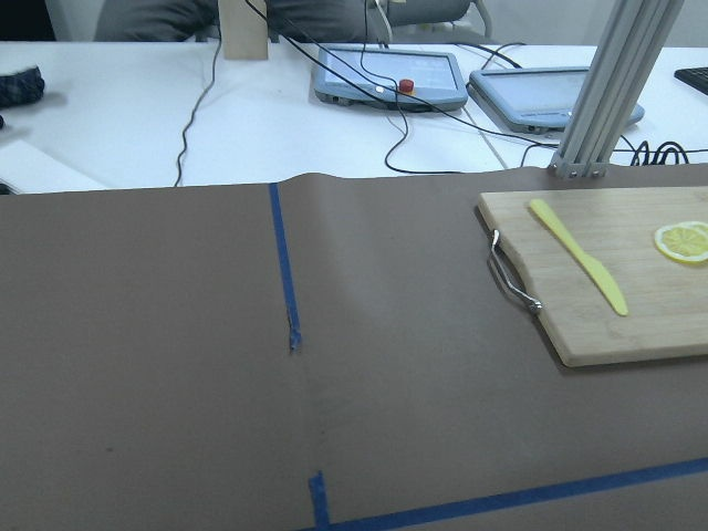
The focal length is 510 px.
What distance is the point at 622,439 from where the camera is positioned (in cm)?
38.3

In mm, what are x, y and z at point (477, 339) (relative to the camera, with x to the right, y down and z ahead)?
(110, 63, 461)

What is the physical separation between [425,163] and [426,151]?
0.248 feet

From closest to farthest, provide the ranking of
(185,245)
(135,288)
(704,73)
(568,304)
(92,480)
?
(92,480)
(568,304)
(135,288)
(185,245)
(704,73)

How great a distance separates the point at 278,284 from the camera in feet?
1.696

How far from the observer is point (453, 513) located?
342 mm

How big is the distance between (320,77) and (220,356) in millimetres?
787

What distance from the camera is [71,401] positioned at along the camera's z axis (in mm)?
412

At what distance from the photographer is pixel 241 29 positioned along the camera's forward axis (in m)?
1.090

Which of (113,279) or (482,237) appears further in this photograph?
(482,237)

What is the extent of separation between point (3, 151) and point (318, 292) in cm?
67.2

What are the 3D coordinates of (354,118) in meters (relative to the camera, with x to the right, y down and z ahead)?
(0.000, -0.294, 1.011)

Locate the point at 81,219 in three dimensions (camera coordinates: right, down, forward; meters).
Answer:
(-0.322, -0.058, 0.605)

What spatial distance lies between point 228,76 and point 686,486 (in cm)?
112.6

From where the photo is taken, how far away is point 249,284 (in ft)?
1.697

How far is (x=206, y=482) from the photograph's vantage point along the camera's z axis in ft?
1.178

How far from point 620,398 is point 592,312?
82 millimetres

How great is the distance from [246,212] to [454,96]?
616 millimetres

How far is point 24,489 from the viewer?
356 millimetres

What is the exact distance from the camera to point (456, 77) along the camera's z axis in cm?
111.4

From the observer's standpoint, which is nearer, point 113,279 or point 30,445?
point 30,445

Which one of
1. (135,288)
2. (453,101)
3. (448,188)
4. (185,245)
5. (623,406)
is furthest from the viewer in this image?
(453,101)

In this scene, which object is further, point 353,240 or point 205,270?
point 353,240
